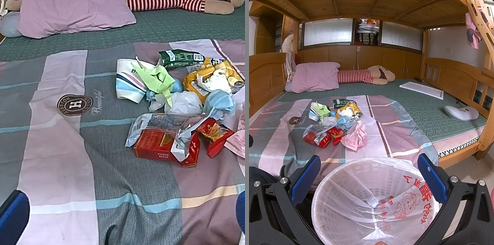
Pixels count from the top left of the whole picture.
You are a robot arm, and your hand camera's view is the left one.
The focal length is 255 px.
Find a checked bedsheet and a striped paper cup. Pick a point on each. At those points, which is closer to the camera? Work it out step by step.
Checked bedsheet: pixel (60, 153), depth ≈ 44.2 cm
Striped paper cup: pixel (128, 81), depth ≈ 53.1 cm
Compare the depths: 44.2 < 53.1
Closer to the camera: checked bedsheet
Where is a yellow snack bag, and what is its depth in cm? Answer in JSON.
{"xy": [191, 82], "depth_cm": 51.2}
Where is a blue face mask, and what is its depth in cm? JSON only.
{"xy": [219, 104], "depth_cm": 43.2}
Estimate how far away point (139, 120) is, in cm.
44.7
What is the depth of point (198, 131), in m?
0.43
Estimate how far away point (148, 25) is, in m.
1.00
